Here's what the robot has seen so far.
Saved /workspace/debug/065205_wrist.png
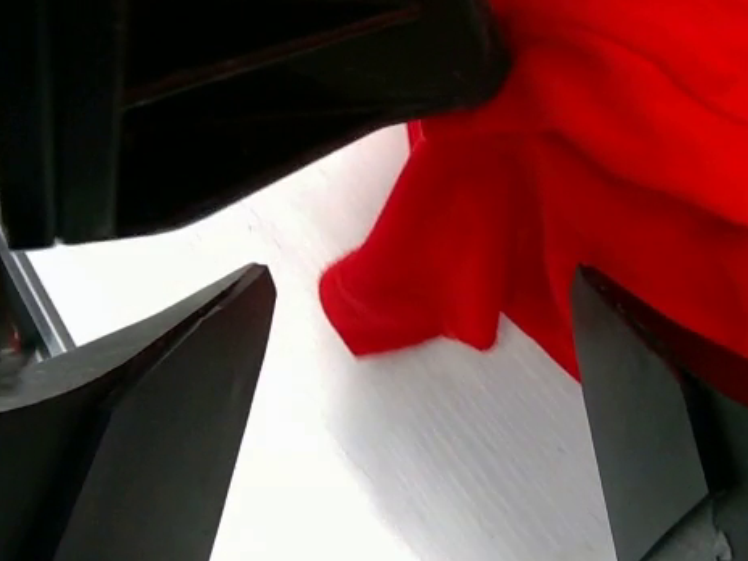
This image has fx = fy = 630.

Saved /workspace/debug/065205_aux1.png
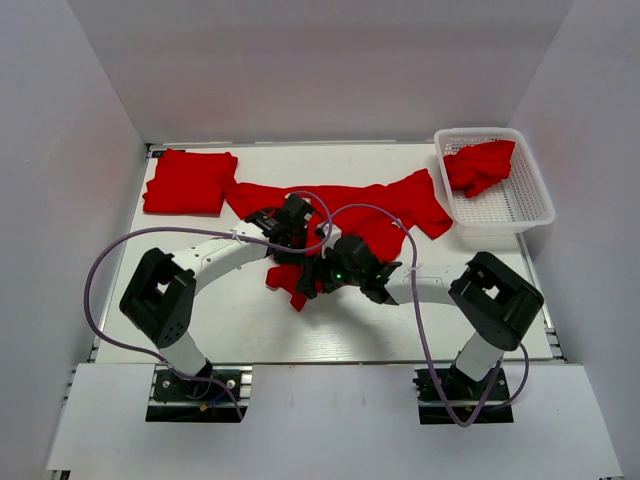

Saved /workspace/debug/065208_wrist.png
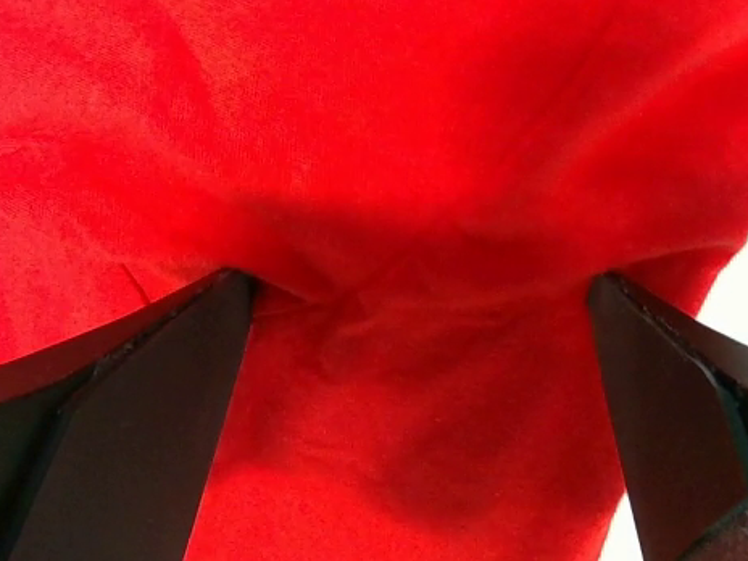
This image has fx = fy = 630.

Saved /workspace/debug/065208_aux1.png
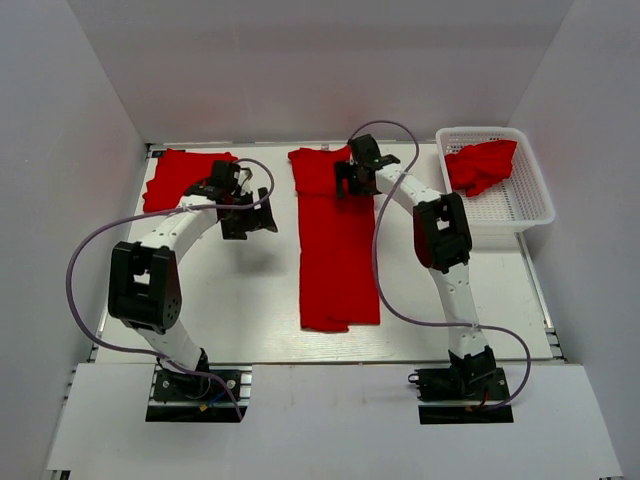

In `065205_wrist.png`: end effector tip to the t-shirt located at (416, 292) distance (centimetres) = 4.0
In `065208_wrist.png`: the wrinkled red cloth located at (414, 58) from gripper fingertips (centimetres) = 5.4
